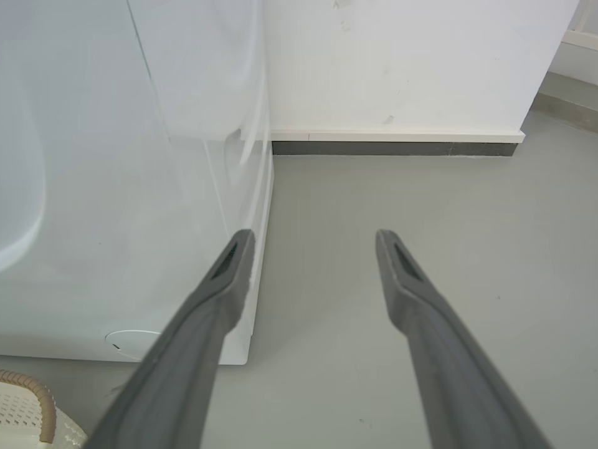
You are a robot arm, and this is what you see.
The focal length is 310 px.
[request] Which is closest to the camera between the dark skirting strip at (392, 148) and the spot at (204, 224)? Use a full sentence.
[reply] Of the dark skirting strip at (392, 148) and the spot at (204, 224), the one in front from the camera's view is the spot at (204, 224).
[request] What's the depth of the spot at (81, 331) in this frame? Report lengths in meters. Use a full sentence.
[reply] The spot at (81, 331) appears at a camera distance of 0.369 metres.
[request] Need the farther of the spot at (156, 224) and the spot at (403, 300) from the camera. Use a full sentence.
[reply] Of the spot at (156, 224) and the spot at (403, 300), the camera is farther from the spot at (156, 224).
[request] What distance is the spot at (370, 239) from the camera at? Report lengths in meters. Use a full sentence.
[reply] Looking through the camera, the spot at (370, 239) is about 0.650 metres away.
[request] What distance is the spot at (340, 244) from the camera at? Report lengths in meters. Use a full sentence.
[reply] From the viewpoint of this photo, the spot at (340, 244) is 0.645 metres away.
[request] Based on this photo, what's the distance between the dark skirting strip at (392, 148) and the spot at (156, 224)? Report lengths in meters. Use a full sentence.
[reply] In the real scene, the dark skirting strip at (392, 148) and the spot at (156, 224) are separated by 0.752 metres, point to point.
